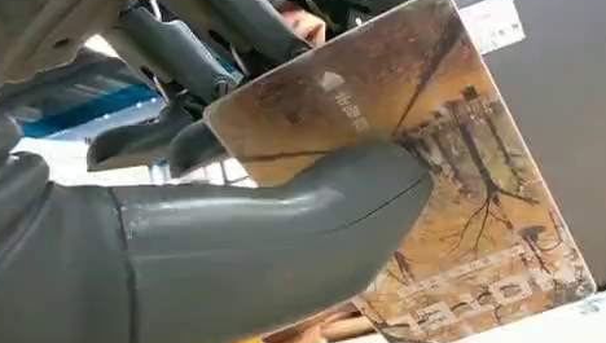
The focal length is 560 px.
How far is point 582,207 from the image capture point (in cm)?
28.0

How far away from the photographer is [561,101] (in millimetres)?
277

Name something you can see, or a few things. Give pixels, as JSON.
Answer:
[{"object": "brown patterned card", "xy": [481, 190]}]

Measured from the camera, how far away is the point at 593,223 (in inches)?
10.95

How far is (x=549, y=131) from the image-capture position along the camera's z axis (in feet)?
0.924

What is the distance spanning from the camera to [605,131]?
0.271 metres

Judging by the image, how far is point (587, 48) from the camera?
269 mm
